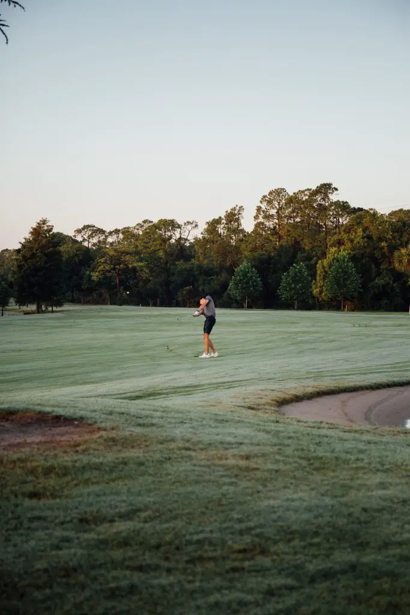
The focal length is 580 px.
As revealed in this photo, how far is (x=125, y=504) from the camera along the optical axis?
430 centimetres

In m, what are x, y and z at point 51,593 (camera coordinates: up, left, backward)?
(-1.59, 0.85, -3.20)

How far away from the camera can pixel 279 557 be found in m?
3.61

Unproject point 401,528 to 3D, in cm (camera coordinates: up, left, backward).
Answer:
(-156, -139, -407)

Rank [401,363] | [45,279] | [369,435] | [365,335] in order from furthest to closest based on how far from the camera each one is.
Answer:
[45,279]
[365,335]
[401,363]
[369,435]

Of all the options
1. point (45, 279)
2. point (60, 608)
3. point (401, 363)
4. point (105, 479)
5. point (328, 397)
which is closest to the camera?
point (60, 608)

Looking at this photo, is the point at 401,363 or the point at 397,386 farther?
the point at 401,363

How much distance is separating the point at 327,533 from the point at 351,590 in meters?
0.70

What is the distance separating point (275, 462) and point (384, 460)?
1.16 m

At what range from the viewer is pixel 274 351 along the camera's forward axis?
20.8 meters

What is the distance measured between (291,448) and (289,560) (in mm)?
2416

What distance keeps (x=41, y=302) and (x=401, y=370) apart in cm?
6112

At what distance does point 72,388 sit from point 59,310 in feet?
218

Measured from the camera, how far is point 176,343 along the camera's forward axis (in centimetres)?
2497

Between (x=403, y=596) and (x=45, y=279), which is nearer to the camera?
(x=403, y=596)

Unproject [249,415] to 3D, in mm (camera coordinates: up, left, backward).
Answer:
(-1547, -638, -8258)

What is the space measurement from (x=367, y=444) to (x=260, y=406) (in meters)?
3.09

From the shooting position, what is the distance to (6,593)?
3199 millimetres

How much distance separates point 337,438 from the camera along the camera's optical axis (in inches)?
263

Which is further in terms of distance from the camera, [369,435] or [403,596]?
[369,435]

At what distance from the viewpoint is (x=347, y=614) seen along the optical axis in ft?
9.96

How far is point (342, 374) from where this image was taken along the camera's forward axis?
14242mm

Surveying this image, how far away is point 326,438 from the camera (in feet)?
21.9
